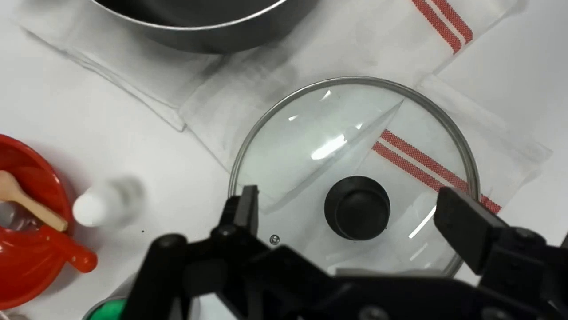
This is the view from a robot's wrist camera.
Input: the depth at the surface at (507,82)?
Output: roughly 32.6 centimeters
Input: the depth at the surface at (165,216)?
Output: roughly 34.6 centimeters
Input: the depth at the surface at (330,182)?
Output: roughly 33.6 centimeters
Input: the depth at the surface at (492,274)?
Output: roughly 9.1 centimeters
